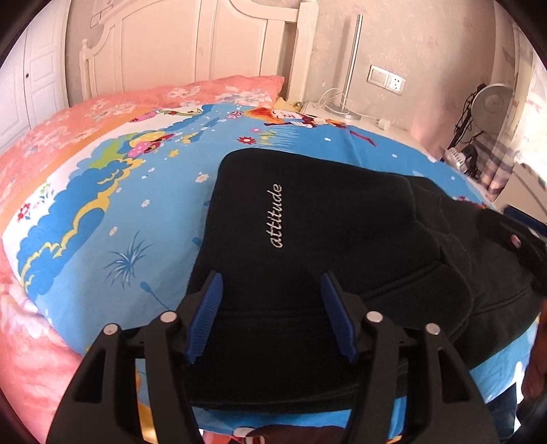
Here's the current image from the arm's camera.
Operator: What's the z-distance of the point at [198, 198] from the camera? Roughly is fine.
Robot: 21 centimeters.
Operator: How far away from the viewer does the point at [195, 282] sit? Roughly is fine.
Robot: 11 centimeters.
Operator: From this vantage point, how far off is the point at [363, 229]? Roughly is fine.
Robot: 15 centimeters.
Operator: Need depth of the point at [254, 325] from the camera. Roughly is fine.
Robot: 10 centimeters.
